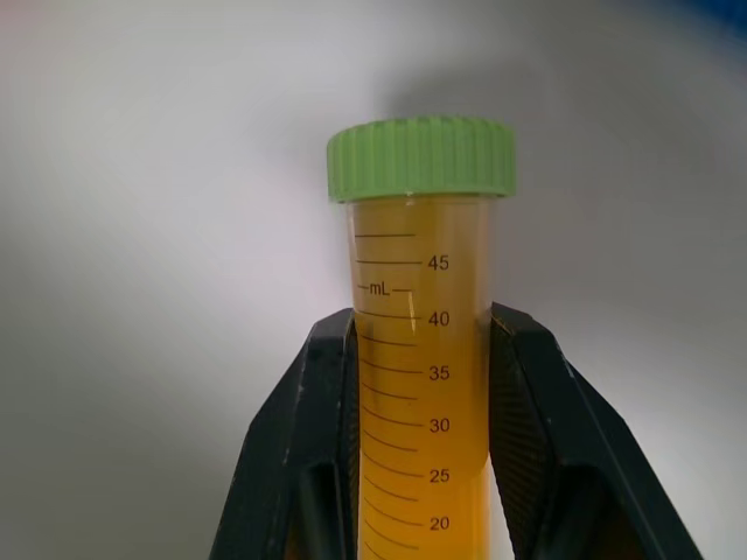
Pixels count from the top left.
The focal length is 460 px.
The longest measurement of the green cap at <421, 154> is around 3 cm.
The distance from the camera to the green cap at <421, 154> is 7 cm.
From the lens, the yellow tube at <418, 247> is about 8 cm away.
